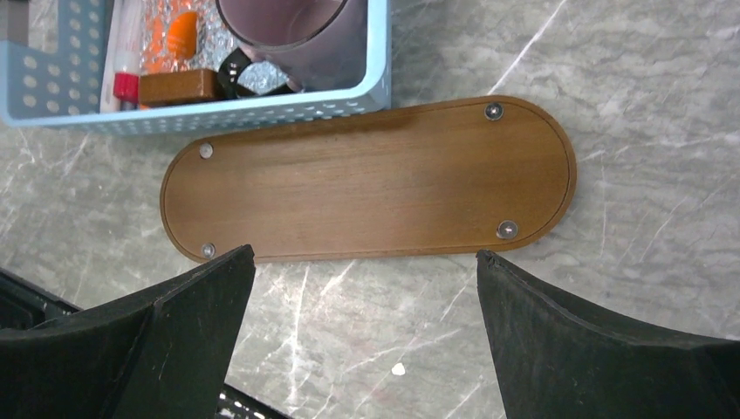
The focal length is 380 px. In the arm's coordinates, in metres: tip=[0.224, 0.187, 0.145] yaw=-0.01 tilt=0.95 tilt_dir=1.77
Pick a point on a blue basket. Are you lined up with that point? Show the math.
Blue basket: pixel (50, 82)
Where the gripper would land if it went straight down: (415, 243)
Error right in the image ≈ -0.283 m
Error up in the image ≈ 0.125 m
Image right, in the arm's axes = (cos(yaw), sin(yaw)) = (cos(-0.01), sin(-0.01)) = (1.000, -0.010)
Image up, in the arm's axes = (-sin(yaw), cos(yaw)) = (0.010, 1.000)
Move = error right · image right + error up · image up = -0.283 · (1.000, -0.010) + 0.125 · (0.010, 1.000) = (-0.282, 0.128) m
Target = tip + move = (0.224, 0.187) + (-0.282, 0.128) = (-0.058, 0.315) m
Length of the move = √((-0.282)² + 0.128²) = 0.310 m
Lined up (within 0.02 m)? 0.310 ≥ 0.02, so no
